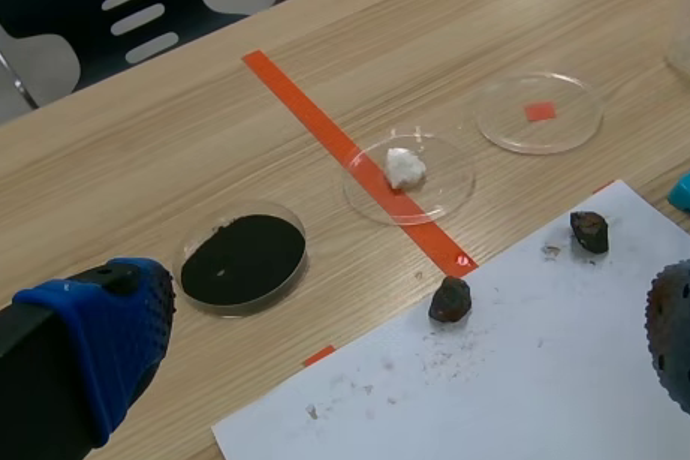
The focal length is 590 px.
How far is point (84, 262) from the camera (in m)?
0.412
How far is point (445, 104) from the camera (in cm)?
46.4
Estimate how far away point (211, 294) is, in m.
0.375
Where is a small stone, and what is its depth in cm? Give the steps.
Location: (590, 230)
Edge pixels: (589, 212), (589, 252)
Apparent size = 252 - 212 = 40 px
Physical size ~ 2.4 cm
Distance from the camera = focal length * physical size / apparent size = 590 * 2.4 / 40 = 35.4 cm
